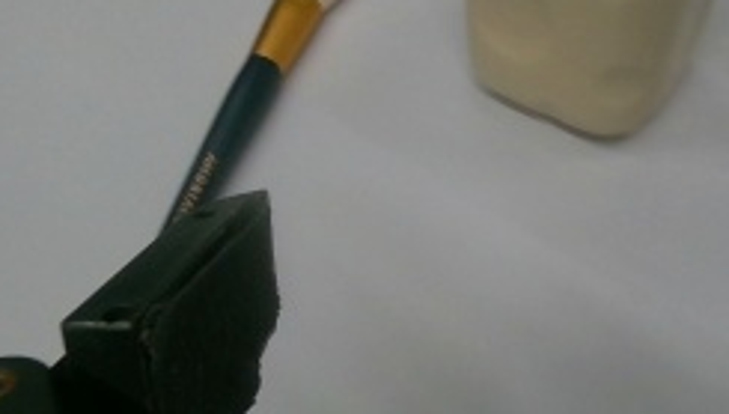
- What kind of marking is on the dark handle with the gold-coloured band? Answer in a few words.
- Small gold-coloured lettering.
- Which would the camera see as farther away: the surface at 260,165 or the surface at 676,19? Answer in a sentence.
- Comparing the surface at 260,165 with the surface at 676,19, the object at greater depth is the surface at 260,165.
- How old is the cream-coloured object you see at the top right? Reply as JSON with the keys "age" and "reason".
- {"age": null, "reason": "I can't tell its age from a photo."}
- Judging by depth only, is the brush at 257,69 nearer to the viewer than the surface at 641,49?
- Nope.
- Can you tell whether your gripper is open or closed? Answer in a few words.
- Can't tell; only one jaw is clearly visible.
